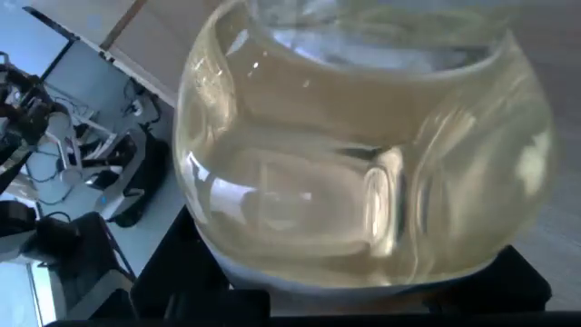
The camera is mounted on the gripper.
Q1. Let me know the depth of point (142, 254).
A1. approximately 70.5 inches

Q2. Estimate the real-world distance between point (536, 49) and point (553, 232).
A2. approximately 10.8 inches

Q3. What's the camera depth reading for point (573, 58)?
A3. approximately 16.1 inches

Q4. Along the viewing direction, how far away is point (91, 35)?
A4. approximately 25.5 inches

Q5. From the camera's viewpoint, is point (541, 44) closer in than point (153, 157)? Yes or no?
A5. yes

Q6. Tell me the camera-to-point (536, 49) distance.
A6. approximately 17.3 inches

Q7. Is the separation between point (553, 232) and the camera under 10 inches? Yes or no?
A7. no

